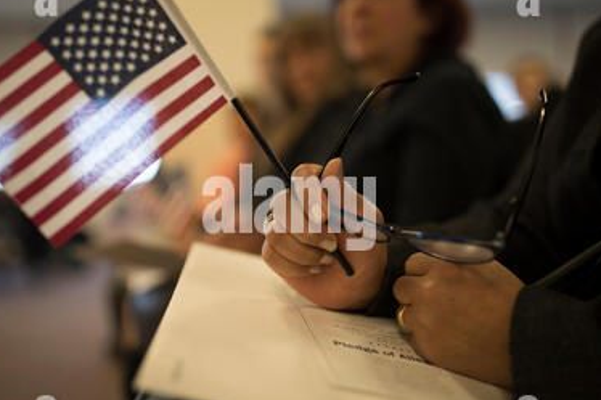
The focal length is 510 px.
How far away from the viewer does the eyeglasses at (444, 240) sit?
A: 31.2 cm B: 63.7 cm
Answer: A: 31.2 cm
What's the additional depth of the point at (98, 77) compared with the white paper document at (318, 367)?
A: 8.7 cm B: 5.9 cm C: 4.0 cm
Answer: A: 8.7 cm
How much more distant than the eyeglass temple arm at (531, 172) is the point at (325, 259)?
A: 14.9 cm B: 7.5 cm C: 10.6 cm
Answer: B: 7.5 cm
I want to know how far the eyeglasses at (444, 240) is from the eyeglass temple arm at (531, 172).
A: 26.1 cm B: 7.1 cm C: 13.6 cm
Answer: B: 7.1 cm
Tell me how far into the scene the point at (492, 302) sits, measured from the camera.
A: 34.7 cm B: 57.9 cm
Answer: A: 34.7 cm
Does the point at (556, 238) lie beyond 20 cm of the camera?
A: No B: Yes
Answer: B: Yes
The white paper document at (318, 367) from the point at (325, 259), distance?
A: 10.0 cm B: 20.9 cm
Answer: A: 10.0 cm
